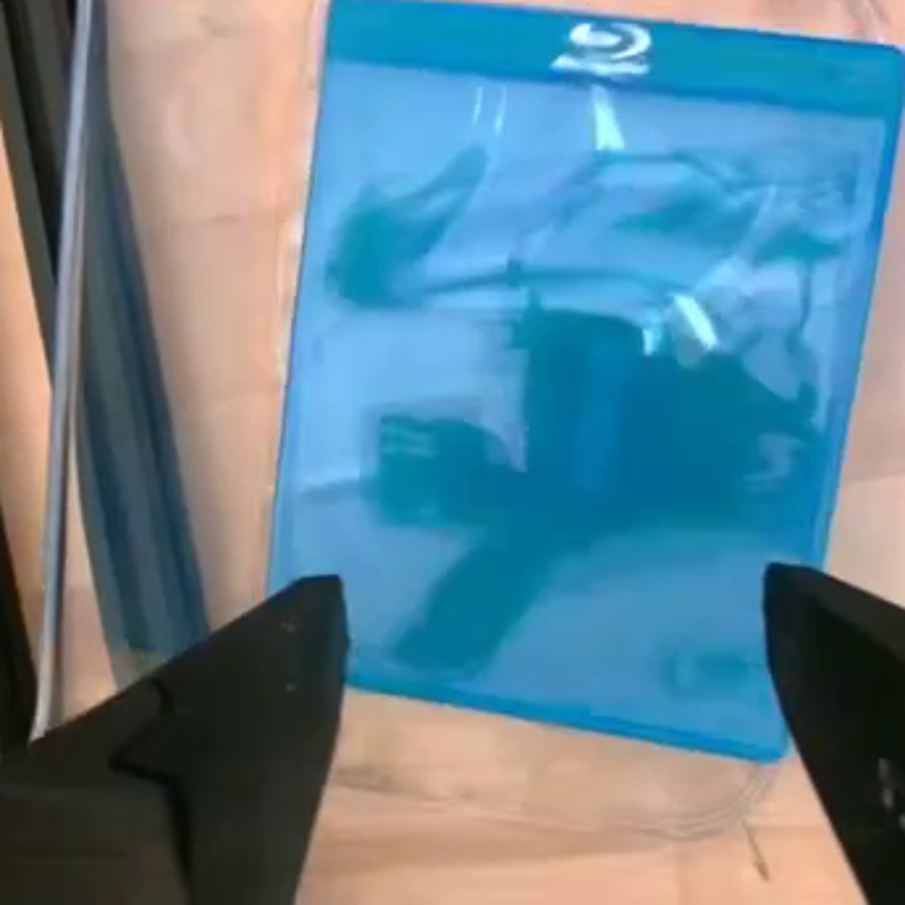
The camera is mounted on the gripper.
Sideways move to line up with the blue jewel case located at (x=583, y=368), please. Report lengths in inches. 0.6 inches right
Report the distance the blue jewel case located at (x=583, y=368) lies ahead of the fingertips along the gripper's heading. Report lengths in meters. about 0.097 meters
